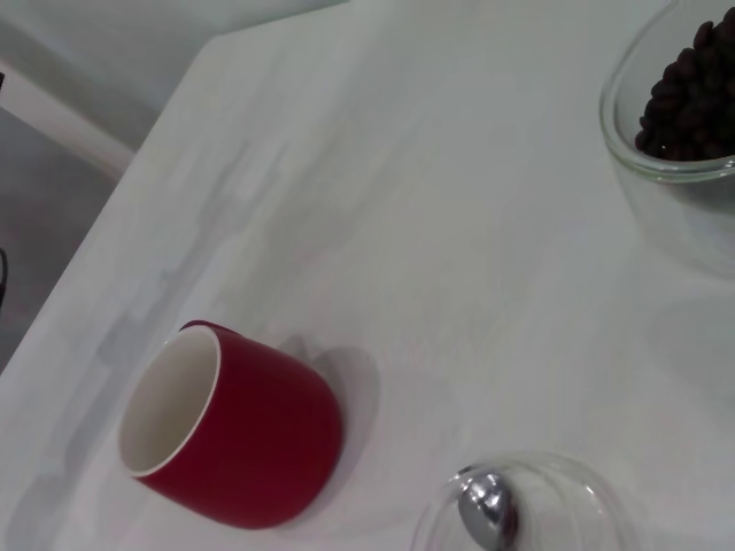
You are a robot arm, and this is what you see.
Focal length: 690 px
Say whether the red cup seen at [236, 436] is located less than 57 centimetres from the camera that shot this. Yep
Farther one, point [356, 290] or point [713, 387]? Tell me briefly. My answer is point [356, 290].
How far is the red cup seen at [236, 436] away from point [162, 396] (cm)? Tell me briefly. Just about 7.0 centimetres.
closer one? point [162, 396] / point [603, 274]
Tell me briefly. That's point [603, 274].
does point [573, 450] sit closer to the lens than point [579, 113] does Yep
